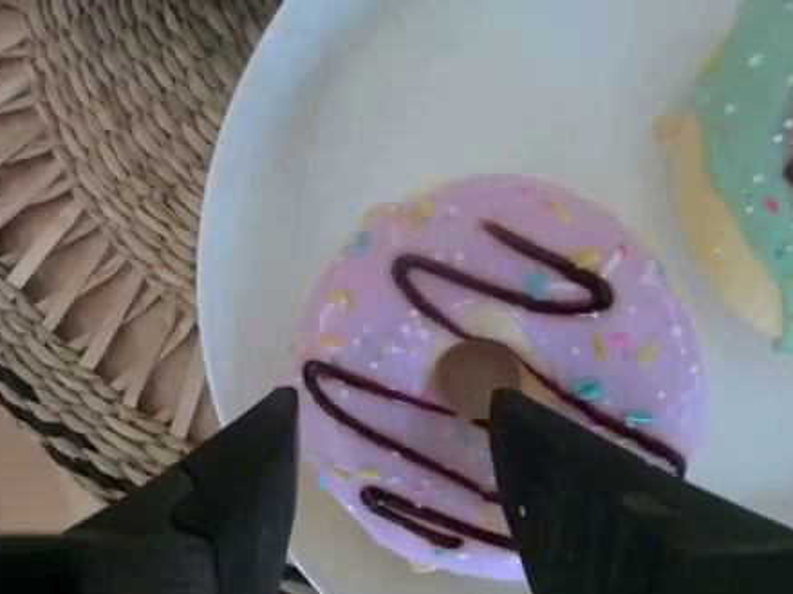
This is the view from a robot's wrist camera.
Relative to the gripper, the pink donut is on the right.
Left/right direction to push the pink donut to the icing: left.
